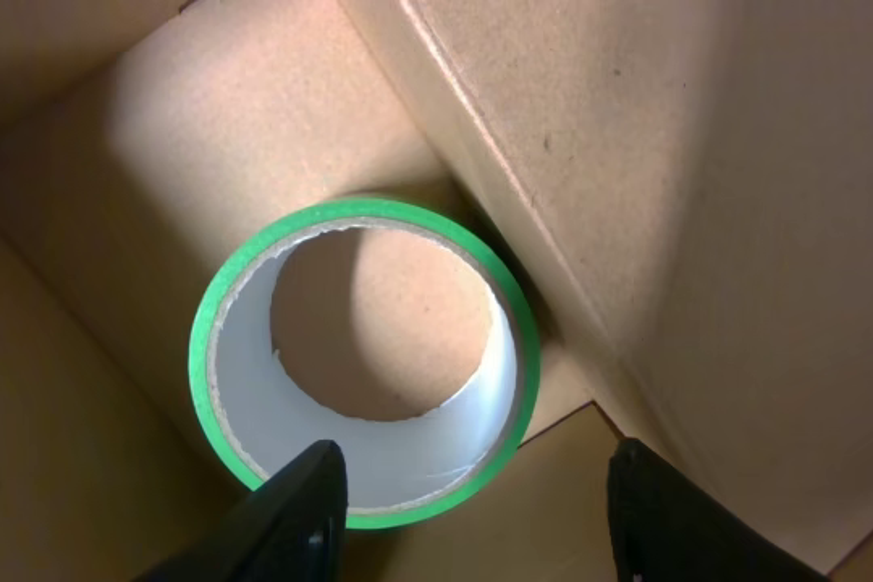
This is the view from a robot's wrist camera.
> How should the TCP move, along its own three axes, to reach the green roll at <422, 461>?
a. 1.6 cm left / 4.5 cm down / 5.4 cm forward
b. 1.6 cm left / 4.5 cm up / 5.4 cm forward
a. 1.6 cm left / 4.5 cm down / 5.4 cm forward
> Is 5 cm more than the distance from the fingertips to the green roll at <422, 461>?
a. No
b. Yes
a. No
